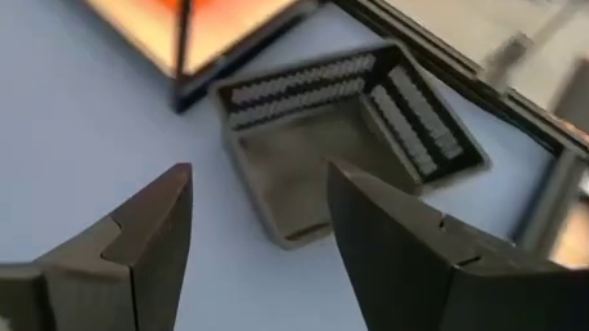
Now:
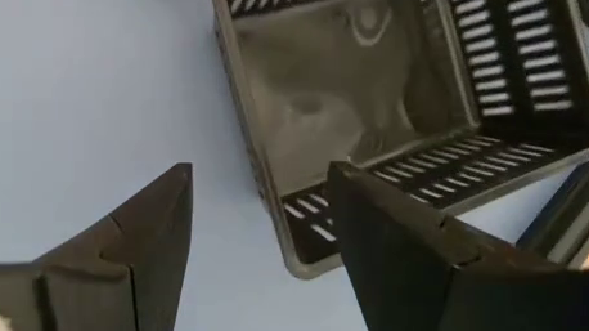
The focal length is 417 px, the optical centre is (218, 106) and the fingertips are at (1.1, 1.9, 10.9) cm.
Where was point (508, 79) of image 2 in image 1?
[426, 146]
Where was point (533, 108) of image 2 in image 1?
[447, 160]
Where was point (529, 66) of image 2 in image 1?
[433, 135]
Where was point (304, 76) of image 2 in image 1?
[287, 162]
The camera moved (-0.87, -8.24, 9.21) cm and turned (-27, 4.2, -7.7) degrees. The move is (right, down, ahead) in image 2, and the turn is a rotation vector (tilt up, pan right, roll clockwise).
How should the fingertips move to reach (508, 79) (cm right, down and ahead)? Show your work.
Same point in image 1: (426, 146)
Lens distortion: small
With the camera's turn undone = (426, 146) rotated by (27, -4.2, 7.7) degrees = (405, -28)
Disparity in y = -28 - 79 = -107 px
Pixels from centre = -28 - 106 = -134 px
Depth = (focal length × move down - pixels from centre × move ahead) / disparity = (417 × (-8.24) - (-134) × 9.21) / (-107) = (-3436.08 - (-1234.14)) / (-107) = -2201.94 / (-107) = 20.6 cm
Right of the camera ≈ 14.5 cm
Down from the camera ≈ -1.4 cm
From the fingertips = (right, down, depth) - fingertips = (14.5, -1.4, 20.6) - (1.1, 1.9, 10.9) = (13.4, -3.3, 9.7) cm
Between the fingers? no
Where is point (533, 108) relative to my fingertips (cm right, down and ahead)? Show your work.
Same point in image 1: (447, 160)
Lens distortion: small
With the camera's turn undone = (447, 160) rotated by (27, -4.2, 7.7) degrees = (420, -11)
Disparity in y = -11 - 108 = -119 px
Pixels from centre = -11 - 106 = -117 px
Depth = (focal length × move down - pixels from centre × move ahead) / disparity = (417 × (-8.24) - (-117) × 9.21) / (-119) = (-3436.08 - (-1077.57)) / (-119) = -2358.51 / (-119) = 19.8 cm
Right of the camera = (x - centre x) × depth / focal length = (533 - 218) × 19.8 / 417 = 15.0 cm
Down from the camera = (y - centre y) × depth / focal length = (108 - 106) × 19.8 / 417 = 0.1 cm
From the fingertips = (right, down, depth) - fingertips = (15.0, 0.1, 19.8) - (1.1, 1.9, 10.9) = (13.9, -1.8, 8.9) cm
Between the fingers? no
